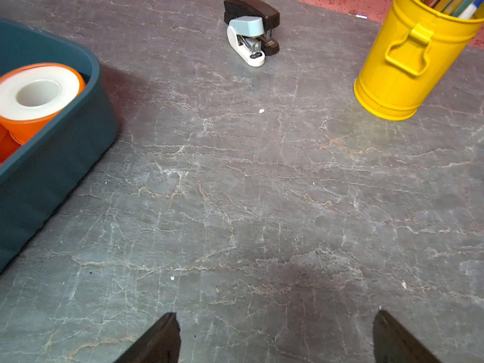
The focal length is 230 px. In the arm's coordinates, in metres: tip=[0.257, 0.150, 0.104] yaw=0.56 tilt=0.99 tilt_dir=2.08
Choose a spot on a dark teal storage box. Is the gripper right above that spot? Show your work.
Dark teal storage box: pixel (25, 195)
Where the gripper would land: (265, 331)
Offset right in the image: about -0.178 m
Offset up in the image: about 0.079 m
Image right, in the arm's axes = (cos(yaw), sin(yaw)) = (cos(0.56), sin(0.56)) = (0.847, 0.531)
Image up, in the arm's axes = (-sin(yaw), cos(yaw)) = (-0.531, 0.847)
Move = offset right * image right + offset up * image up = -0.178 * (0.847, 0.531) + 0.079 * (-0.531, 0.847) = (-0.193, -0.028) m
Target = tip + move = (0.257, 0.150) + (-0.193, -0.028) = (0.064, 0.122) m
Length of the move = sqrt((-0.193)^2 + (-0.028)^2) = 0.195 m
Lined up (within 0.02 m)? 0.195 >= 0.02, so no
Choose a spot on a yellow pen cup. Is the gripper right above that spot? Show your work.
Yellow pen cup: pixel (407, 62)
Where the gripper would land: (265, 331)
Offset right in the image: about 0.143 m
Offset up in the image: about 0.232 m
Image right, in the arm's axes = (cos(yaw), sin(yaw)) = (cos(0.56), sin(0.56)) = (0.847, 0.531)
Image up, in the arm's axes = (-sin(yaw), cos(yaw)) = (-0.531, 0.847)
Move = offset right * image right + offset up * image up = 0.143 * (0.847, 0.531) + 0.232 * (-0.531, 0.847) = (-0.002, 0.272) m
Target = tip + move = (0.257, 0.150) + (-0.002, 0.272) = (0.255, 0.422) m
Length of the move = sqrt((-0.002)^2 + 0.272^2) = 0.272 m
Lined up (within 0.02 m)? 0.272 >= 0.02, so no
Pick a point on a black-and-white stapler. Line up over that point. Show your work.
Black-and-white stapler: pixel (251, 38)
Where the gripper would land: (265, 331)
Offset right in the image: about -0.028 m
Offset up in the image: about 0.324 m
Image right, in the arm's axes = (cos(yaw), sin(yaw)) = (cos(0.56), sin(0.56)) = (0.847, 0.531)
Image up, in the arm's axes = (-sin(yaw), cos(yaw)) = (-0.531, 0.847)
Move = offset right * image right + offset up * image up = -0.028 * (0.847, 0.531) + 0.324 * (-0.531, 0.847) = (-0.196, 0.260) m
Target = tip + move = (0.257, 0.150) + (-0.196, 0.260) = (0.061, 0.410) m
Length of the move = sqrt((-0.196)^2 + 0.260^2) = 0.326 m
Lined up already (within 0.02 m)? 0.326 >= 0.02, so no
